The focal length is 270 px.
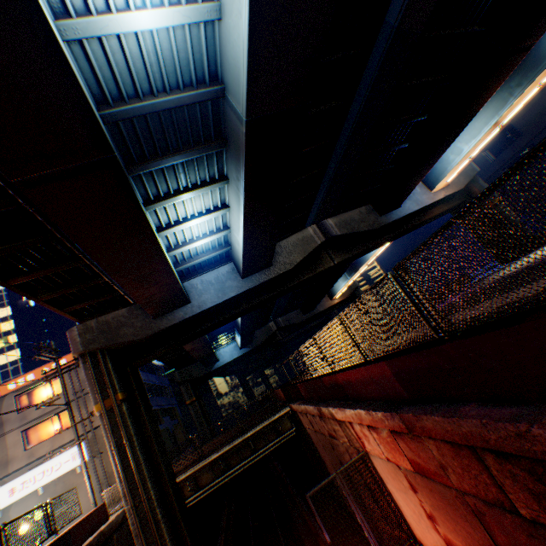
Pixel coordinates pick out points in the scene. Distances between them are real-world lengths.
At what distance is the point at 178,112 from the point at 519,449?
981 cm

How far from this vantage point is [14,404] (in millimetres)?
22766

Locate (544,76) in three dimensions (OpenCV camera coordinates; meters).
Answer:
(14.17, -10.25, 14.23)

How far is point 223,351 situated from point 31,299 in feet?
101

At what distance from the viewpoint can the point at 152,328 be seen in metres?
14.9

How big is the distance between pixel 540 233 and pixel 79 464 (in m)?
39.7

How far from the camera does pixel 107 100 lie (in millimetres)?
6629

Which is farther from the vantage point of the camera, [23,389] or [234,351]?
[234,351]

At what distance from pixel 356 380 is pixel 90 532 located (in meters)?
13.0

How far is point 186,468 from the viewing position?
14.8 m

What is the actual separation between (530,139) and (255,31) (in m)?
34.7

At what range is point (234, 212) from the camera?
39.3ft

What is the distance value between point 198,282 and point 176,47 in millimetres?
11698

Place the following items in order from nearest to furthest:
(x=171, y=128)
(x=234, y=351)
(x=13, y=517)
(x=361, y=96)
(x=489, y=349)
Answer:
(x=489, y=349) → (x=171, y=128) → (x=361, y=96) → (x=13, y=517) → (x=234, y=351)

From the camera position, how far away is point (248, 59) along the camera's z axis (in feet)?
19.6

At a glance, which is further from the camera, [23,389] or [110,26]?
[23,389]

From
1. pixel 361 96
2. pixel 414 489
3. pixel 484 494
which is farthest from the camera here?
pixel 361 96

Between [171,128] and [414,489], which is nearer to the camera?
[414,489]

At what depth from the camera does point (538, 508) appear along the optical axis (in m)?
3.31

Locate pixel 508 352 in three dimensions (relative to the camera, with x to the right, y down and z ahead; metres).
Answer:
(2.64, 0.89, 3.06)

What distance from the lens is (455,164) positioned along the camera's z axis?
19109mm

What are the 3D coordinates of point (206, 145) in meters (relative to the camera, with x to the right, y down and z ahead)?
(-2.21, -4.20, 9.00)

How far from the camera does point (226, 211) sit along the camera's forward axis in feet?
40.5
